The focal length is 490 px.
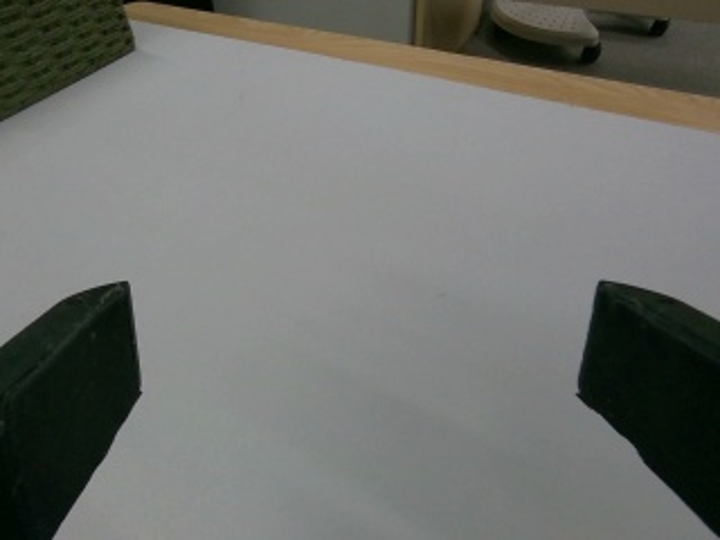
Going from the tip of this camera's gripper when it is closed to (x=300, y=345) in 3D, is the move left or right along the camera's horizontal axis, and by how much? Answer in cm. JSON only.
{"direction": "left", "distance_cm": 2.8}

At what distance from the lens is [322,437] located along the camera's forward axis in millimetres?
206

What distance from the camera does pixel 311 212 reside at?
1.006ft

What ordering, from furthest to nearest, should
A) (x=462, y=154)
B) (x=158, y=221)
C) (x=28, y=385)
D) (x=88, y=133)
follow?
(x=88, y=133) → (x=462, y=154) → (x=158, y=221) → (x=28, y=385)

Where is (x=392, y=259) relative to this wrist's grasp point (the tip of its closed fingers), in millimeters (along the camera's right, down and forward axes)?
(19, -12, 164)

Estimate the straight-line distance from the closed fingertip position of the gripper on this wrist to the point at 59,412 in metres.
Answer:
0.065

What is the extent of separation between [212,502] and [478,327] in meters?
0.143

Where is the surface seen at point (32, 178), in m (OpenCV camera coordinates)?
(-0.242, -0.068, 0.339)

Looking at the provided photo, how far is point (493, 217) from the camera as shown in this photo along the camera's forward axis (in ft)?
0.984

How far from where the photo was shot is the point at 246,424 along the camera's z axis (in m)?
0.210

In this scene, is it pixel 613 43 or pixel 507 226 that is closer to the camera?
pixel 507 226

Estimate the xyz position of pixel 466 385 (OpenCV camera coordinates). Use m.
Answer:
(0.047, 0.051, 0.222)

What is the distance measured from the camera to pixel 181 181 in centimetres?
33.2

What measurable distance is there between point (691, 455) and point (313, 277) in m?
0.208

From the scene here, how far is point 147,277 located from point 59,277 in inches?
2.11

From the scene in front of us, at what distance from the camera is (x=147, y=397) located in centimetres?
21.9

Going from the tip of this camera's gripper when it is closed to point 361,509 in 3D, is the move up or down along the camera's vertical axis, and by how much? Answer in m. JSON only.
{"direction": "down", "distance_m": 0.085}

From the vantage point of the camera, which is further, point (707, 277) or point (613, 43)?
point (613, 43)

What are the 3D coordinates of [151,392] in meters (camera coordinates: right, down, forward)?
(-0.097, 0.057, 0.220)

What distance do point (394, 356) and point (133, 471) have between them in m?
0.124

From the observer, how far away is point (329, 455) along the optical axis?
7.88 inches

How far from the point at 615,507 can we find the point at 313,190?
0.756 feet

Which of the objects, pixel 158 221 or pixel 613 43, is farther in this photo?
pixel 613 43

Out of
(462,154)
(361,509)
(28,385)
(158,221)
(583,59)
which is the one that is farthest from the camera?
(583,59)

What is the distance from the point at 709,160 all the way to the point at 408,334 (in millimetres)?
240

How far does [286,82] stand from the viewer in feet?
1.405

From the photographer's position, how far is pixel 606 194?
1.020 feet
